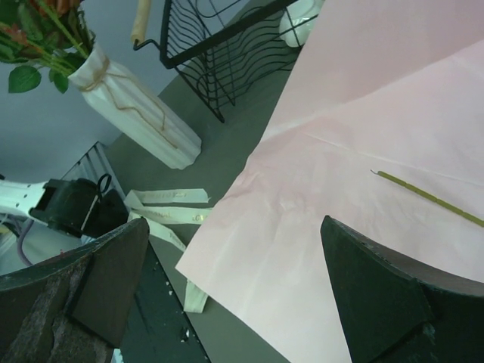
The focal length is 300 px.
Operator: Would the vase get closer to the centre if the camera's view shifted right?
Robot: No.
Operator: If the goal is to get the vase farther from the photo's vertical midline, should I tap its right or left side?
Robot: Right.
